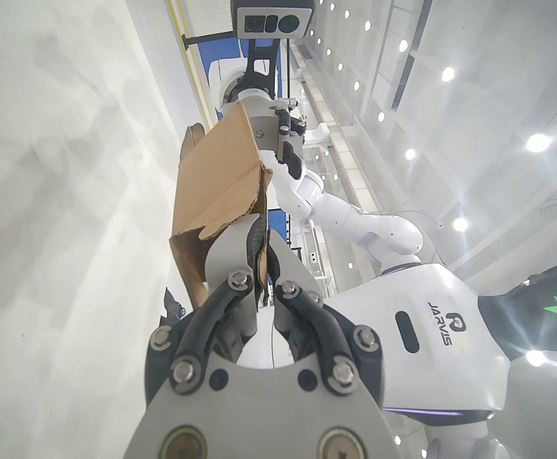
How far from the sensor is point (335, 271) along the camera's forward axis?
18.618 feet

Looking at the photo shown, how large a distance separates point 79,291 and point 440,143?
17.312 ft

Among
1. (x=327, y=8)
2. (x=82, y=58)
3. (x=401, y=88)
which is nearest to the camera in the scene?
(x=82, y=58)

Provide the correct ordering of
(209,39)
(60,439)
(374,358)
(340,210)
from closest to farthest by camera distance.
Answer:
(374,358)
(60,439)
(340,210)
(209,39)

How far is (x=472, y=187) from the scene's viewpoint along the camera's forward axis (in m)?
3.36

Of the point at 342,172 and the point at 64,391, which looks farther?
the point at 342,172

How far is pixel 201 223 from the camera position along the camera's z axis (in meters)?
0.12

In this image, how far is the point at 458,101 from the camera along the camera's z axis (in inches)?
128.49

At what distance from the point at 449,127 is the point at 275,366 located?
501.1 cm

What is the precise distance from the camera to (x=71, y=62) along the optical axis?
0.22 m

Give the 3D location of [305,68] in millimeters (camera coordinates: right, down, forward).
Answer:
(1339, -5638, 6887)

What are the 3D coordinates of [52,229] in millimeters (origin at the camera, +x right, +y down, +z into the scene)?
(-211, -4, 193)

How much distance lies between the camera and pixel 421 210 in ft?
14.54

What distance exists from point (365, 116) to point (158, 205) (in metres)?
6.68

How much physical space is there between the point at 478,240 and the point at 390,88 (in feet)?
12.13

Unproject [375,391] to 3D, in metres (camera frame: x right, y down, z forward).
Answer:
(0.032, 0.046, 0.058)

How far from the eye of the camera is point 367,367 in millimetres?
62

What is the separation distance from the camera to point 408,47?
12.533ft

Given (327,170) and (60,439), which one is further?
(327,170)

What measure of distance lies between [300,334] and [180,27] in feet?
10.14

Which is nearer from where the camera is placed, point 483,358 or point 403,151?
point 483,358

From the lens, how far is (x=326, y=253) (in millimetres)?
5942

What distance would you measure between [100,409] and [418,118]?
5.68 metres
